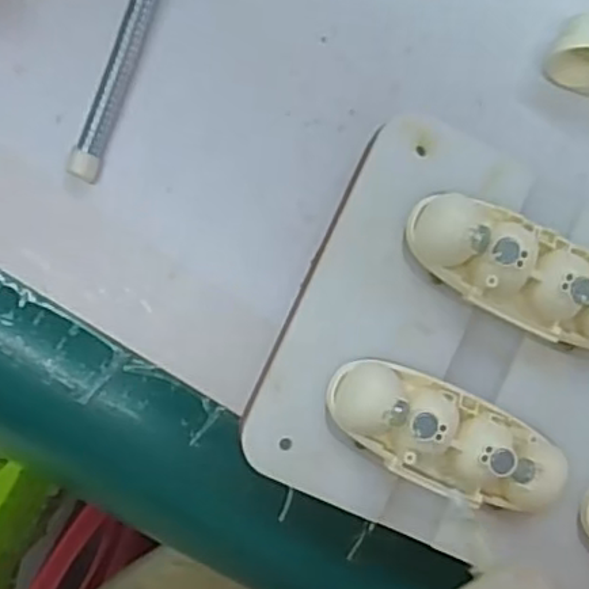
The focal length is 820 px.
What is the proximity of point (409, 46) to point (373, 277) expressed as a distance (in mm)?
68

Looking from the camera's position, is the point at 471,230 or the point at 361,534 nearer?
the point at 471,230

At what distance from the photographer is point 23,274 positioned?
218mm

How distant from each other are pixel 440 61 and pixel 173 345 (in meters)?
0.106

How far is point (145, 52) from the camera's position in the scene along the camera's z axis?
22.1 cm

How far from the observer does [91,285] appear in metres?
0.219

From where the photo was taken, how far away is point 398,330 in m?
0.206

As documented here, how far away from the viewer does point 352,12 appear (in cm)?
22.9

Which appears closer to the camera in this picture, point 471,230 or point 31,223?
point 471,230

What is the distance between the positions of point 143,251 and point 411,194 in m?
0.071

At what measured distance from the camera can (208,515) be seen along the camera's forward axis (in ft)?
0.768

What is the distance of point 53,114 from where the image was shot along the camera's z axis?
22.1cm

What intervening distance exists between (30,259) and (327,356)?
8.0 cm

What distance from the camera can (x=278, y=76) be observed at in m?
0.226

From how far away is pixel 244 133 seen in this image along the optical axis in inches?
8.82

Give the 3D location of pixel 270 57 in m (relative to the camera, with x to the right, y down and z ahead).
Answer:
(-0.006, -0.062, 0.226)

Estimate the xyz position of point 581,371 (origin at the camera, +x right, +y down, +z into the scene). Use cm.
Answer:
(7.6, 2.0, 21.0)

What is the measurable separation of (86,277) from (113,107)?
43 mm

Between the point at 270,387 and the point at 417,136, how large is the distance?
7.2cm

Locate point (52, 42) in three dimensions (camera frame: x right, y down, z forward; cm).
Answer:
(-6.1, -6.3, 22.2)

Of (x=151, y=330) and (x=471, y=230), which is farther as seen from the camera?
(x=151, y=330)
